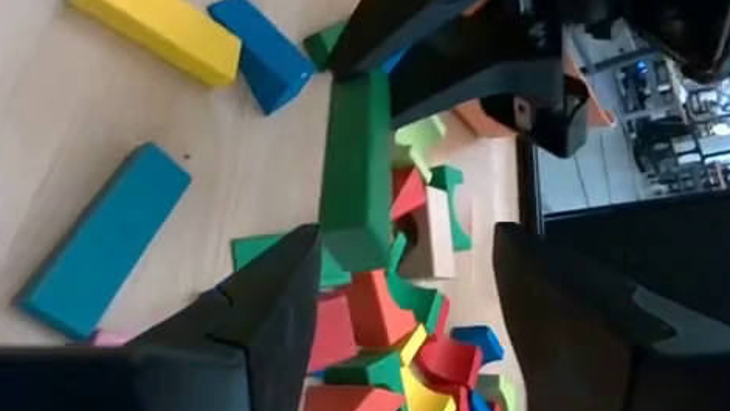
Which of the red block located at (335, 346) and the blue bar block located at (68, 292) is at the front, depth-wise?
A. the blue bar block
B. the red block
A. the blue bar block
What's the end-to-end length of the blue bar block located at (68, 292)?
A. 219 mm
B. 380 mm
C. 126 mm
D. 73 mm
D. 73 mm
The blue bar block located at (68, 292) width?
A. 43 mm
B. 25 mm
B. 25 mm
